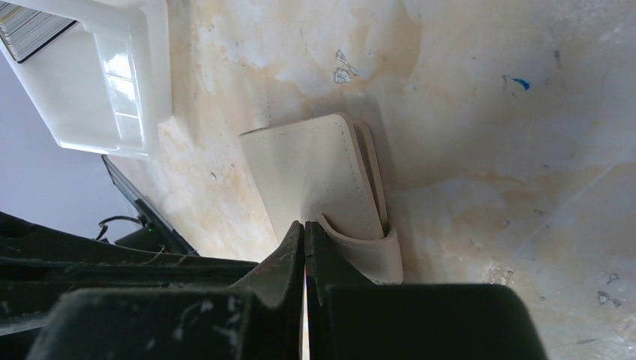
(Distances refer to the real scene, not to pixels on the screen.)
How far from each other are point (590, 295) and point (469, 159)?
0.049 m

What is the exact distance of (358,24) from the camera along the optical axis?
0.341ft

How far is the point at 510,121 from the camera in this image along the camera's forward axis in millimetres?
83

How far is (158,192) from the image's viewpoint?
1.427ft

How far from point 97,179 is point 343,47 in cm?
77.9

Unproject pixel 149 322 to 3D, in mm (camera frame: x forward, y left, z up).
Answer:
(32, 17, -14)

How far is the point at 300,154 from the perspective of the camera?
0.144 m

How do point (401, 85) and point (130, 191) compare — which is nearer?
point (401, 85)

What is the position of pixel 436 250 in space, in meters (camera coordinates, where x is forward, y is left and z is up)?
(0.121, -0.044, -0.026)

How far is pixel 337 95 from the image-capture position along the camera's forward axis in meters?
0.124

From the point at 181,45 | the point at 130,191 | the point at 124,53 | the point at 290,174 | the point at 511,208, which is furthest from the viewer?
the point at 130,191

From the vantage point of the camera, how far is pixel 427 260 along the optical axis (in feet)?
0.416

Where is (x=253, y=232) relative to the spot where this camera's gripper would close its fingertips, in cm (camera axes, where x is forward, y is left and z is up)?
(9.8, 4.6, -1.8)

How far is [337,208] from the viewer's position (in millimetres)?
138

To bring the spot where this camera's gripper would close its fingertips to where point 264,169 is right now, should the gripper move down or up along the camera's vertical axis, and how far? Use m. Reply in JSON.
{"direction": "up", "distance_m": 0.027}

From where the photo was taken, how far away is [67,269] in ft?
0.297

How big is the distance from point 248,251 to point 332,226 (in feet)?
0.491

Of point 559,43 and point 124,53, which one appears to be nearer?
point 559,43

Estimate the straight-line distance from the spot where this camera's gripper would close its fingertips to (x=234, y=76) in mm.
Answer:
90

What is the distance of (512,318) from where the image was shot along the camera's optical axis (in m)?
0.032

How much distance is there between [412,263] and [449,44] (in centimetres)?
8.5

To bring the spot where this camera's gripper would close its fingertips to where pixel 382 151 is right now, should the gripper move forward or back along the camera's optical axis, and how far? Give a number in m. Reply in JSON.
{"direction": "back", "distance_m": 0.029}

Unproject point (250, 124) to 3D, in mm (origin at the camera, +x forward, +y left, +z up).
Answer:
(180, 37, 32)

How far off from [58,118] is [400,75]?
0.253 meters

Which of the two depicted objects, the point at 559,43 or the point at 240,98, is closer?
the point at 559,43

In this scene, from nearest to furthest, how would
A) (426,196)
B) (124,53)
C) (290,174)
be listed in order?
(426,196)
(290,174)
(124,53)
